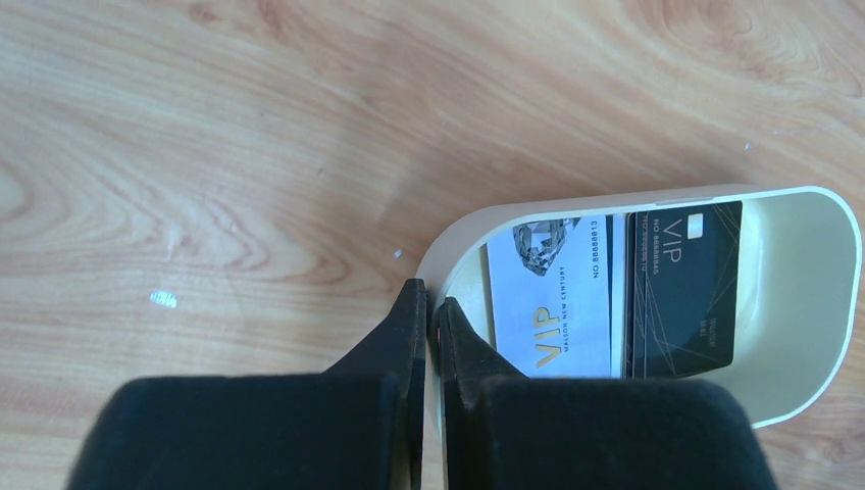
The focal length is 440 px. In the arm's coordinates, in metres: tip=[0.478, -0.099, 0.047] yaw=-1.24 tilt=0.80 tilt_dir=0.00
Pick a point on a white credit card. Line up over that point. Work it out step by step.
White credit card: pixel (548, 254)
Where the gripper would land: (415, 285)
Gap right in the picture ≈ 0.052 m
Gap up in the picture ≈ 0.013 m
Picture right, in the arm's axes = (cos(yaw), sin(yaw)) = (cos(-1.24), sin(-1.24)) = (0.325, -0.946)
Picture up, in the arm's axes = (-sin(yaw), cos(yaw)) = (0.946, 0.325)
Move = gap right × picture right + gap up × picture up = 0.052 × (0.325, -0.946) + 0.013 × (0.946, 0.325) = (0.029, -0.045) m
New position = tip + move = (0.478, -0.099) + (0.029, -0.045) = (0.507, -0.144) m
Length of the move = √(0.029² + (-0.045)²) = 0.054 m
Lined up before moving (within 0.02 m)? 0.054 ≥ 0.02, so no
